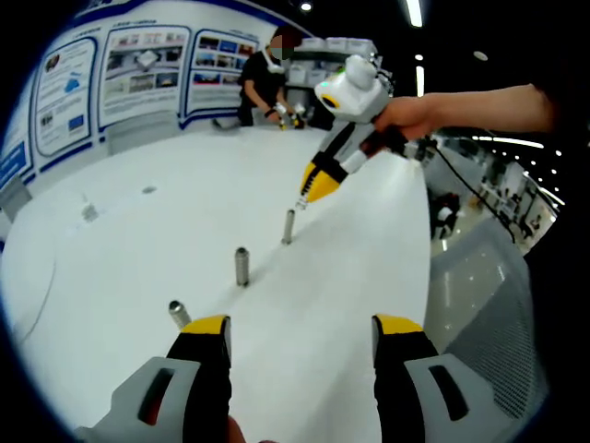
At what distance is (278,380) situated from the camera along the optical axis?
0.474ft

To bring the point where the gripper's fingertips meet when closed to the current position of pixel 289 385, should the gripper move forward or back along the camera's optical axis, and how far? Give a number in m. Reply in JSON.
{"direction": "forward", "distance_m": 0.026}

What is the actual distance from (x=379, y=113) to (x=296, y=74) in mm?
2755

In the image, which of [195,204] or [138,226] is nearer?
[138,226]

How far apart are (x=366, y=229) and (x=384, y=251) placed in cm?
6.8

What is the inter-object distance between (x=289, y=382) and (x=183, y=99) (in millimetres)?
2420

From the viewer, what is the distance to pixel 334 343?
18.6 centimetres

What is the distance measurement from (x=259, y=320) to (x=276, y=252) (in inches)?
4.52

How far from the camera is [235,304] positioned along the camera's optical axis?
0.681 feet

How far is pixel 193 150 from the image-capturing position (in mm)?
638

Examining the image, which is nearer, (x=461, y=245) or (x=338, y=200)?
(x=461, y=245)

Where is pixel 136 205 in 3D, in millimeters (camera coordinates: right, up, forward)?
(-347, 44, 315)

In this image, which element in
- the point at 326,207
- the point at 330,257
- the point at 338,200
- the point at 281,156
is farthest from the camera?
the point at 281,156

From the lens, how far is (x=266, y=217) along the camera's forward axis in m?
0.362

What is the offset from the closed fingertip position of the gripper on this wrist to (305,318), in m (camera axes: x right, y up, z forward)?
(0.005, -0.049, 0.094)

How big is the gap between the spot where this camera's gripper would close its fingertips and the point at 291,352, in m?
0.093

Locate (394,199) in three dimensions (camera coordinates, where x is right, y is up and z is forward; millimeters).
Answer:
(300, 81, 557)

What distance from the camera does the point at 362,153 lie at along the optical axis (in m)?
0.216

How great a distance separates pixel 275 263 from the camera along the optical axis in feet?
0.896

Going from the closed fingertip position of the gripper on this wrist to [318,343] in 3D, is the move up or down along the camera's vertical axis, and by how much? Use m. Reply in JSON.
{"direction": "down", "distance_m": 0.070}

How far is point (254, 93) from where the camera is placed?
1102 millimetres

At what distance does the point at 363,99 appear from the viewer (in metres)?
0.182

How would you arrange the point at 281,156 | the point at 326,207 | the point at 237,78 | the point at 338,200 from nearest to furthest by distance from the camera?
the point at 326,207 < the point at 338,200 < the point at 281,156 < the point at 237,78

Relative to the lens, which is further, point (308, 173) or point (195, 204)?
point (195, 204)

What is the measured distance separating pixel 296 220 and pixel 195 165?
0.380 m

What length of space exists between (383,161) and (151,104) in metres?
2.158

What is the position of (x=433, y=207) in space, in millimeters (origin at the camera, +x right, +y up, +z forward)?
(770, 106, 916)
